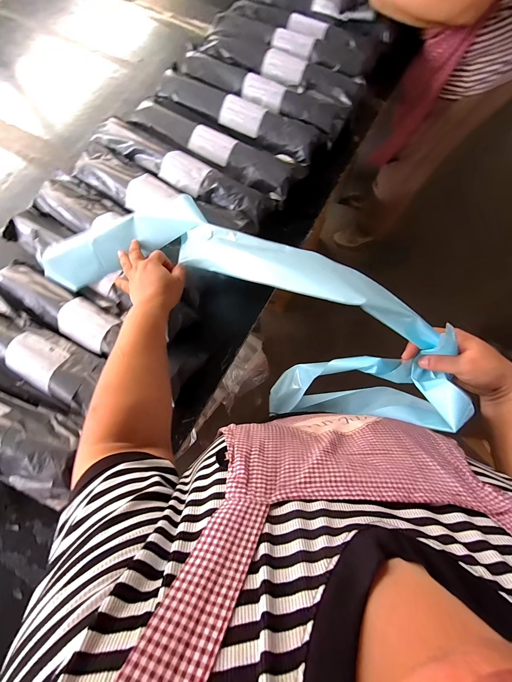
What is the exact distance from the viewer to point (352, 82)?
25.81 inches

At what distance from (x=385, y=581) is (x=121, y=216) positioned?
0.672 metres

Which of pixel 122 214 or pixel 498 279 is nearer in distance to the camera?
pixel 122 214

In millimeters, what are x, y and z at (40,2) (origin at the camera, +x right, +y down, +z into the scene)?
(-635, -994, 826)

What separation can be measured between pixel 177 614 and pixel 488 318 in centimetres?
160.3

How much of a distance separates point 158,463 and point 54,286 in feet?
1.418

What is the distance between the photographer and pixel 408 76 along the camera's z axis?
82.7cm

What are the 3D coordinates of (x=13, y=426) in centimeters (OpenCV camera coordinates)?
(-39.7, 14.0, 46.0)

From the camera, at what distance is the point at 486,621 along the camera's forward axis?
15.4cm

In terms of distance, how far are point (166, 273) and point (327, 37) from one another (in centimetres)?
77.9

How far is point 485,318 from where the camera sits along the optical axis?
130.3 centimetres

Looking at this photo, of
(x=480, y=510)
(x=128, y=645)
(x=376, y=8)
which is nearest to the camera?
(x=128, y=645)

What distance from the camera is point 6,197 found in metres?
0.654

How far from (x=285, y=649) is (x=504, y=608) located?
12.8 centimetres

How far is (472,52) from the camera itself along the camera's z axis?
2.287 feet

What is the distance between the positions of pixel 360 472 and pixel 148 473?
0.662ft

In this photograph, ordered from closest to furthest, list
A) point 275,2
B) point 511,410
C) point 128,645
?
point 128,645
point 511,410
point 275,2

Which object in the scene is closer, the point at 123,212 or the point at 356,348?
the point at 123,212

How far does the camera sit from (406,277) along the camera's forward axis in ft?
4.973

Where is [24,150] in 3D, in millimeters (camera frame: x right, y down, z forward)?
(-570, -467, 691)

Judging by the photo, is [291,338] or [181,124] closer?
[181,124]

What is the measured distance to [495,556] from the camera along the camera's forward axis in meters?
0.189

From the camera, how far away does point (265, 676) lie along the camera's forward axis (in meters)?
0.129
